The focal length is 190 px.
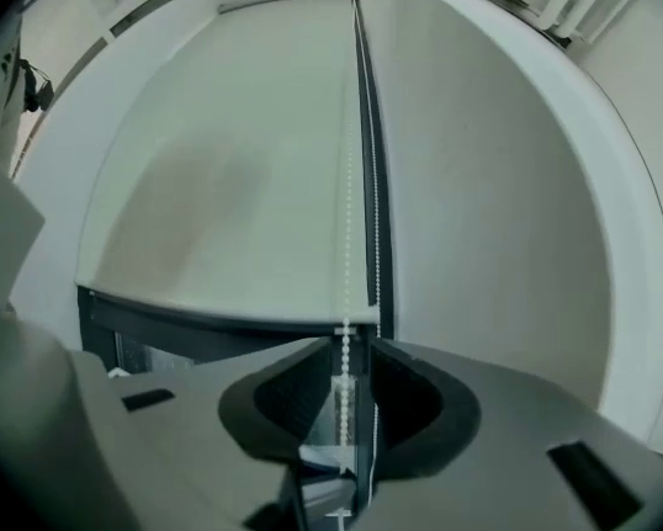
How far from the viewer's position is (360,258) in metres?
0.222

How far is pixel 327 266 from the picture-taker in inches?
8.70

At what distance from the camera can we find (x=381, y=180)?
0.815 feet

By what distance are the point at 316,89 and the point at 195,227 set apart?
30.8 cm

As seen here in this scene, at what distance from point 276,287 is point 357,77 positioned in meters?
0.408

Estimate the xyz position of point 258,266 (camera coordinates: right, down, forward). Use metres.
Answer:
(-0.089, 0.002, 0.221)

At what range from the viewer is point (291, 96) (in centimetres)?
25.3

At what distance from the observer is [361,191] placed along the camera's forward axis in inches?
9.04

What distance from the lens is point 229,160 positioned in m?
0.238

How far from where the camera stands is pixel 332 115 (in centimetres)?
24.5

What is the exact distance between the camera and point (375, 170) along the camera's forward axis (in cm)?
24.8

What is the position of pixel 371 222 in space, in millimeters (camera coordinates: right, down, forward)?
(53, -58, 241)

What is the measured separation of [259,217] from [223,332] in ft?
0.686

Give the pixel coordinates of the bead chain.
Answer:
(348, 245)

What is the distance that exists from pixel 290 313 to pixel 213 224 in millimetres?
154
